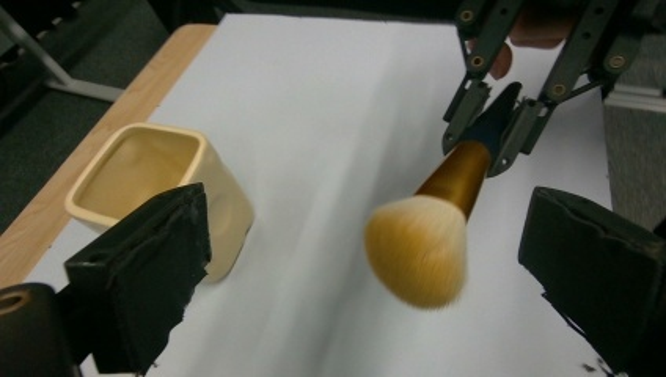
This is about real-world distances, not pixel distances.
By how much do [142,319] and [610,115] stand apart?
4.524 ft

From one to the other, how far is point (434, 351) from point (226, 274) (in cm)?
18.2

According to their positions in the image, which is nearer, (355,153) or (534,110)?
(534,110)

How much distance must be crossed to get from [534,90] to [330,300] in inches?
12.24

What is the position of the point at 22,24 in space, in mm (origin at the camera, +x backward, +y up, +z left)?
(-1732, 840, 1582)

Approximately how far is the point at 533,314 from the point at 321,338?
16.0 centimetres

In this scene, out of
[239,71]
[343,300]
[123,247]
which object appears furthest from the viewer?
[239,71]

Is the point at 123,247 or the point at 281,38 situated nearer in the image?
the point at 123,247

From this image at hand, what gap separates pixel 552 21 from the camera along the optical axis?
188 mm

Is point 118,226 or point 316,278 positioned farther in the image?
point 316,278

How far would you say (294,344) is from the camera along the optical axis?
0.865 feet

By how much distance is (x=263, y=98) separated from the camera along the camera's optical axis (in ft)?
1.374

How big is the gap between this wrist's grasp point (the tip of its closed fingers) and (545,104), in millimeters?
105

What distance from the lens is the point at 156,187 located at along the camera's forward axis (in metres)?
0.299

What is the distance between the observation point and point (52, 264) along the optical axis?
332 millimetres

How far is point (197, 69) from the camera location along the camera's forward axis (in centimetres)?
46.8

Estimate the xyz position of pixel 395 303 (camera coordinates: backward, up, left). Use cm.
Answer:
(-27.0, -9.1, -4.9)

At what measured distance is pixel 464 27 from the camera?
16.1 centimetres

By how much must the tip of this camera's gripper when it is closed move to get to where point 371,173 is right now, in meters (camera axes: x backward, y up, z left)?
(-0.225, 0.023, -0.028)

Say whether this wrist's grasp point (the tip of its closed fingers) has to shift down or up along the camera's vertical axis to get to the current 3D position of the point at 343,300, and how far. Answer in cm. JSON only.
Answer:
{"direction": "down", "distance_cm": 8.3}

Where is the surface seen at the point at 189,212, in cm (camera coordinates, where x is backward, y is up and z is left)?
(-8.0, -0.6, 3.4)

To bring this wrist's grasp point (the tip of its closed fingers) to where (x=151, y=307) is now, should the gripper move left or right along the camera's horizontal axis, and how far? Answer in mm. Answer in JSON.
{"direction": "left", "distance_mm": 45}

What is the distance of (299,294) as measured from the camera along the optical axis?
0.284 metres

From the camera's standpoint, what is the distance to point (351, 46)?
44.9 centimetres

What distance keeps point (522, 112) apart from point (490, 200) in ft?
0.562

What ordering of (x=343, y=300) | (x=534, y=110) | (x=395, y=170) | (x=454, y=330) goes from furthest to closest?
1. (x=395, y=170)
2. (x=343, y=300)
3. (x=454, y=330)
4. (x=534, y=110)

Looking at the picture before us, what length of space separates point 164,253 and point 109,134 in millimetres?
471
